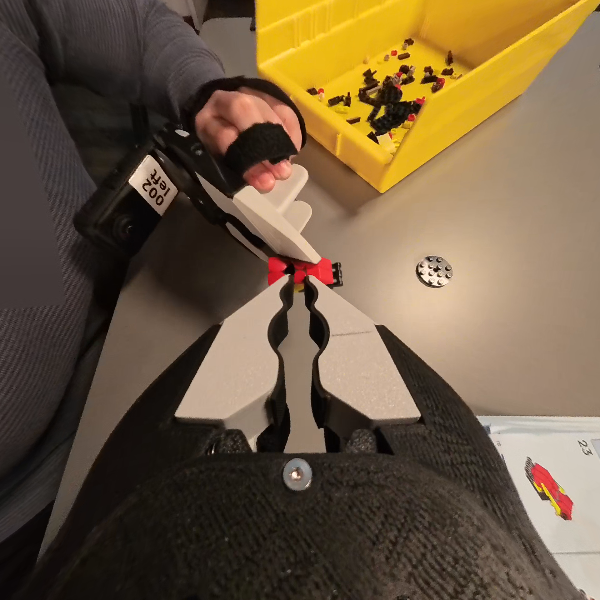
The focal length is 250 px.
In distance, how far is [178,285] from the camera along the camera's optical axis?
0.796 ft

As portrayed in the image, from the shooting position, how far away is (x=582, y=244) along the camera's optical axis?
0.813 feet

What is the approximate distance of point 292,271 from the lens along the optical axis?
158 millimetres

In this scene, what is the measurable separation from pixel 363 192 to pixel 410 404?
0.851 feet

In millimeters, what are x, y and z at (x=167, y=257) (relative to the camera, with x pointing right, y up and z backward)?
(-133, 42, -254)

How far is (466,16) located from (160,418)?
540 mm

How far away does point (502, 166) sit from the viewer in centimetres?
28.7

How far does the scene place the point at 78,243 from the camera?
0.668ft

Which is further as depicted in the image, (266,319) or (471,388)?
(471,388)

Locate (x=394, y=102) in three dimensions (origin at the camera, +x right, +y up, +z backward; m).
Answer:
(0.119, 0.250, -0.318)

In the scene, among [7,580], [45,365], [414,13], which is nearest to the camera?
[45,365]

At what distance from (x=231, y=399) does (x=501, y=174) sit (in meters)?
0.366

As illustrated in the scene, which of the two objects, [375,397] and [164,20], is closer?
[375,397]

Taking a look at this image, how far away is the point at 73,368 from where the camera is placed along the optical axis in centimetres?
20.6

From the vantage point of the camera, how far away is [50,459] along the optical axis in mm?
229

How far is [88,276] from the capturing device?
21.1 cm

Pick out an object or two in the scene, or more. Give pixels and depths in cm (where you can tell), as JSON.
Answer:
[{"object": "yellow bin", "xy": [357, 162], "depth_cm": 25.3}, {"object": "table", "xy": [454, 341], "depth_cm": 21.7}, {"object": "black round plate", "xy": [434, 271], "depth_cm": 23.9}, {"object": "instruction booklet", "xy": [535, 487], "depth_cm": 16.7}, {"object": "model", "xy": [323, 272]}]

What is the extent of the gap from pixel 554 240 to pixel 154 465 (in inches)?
14.12
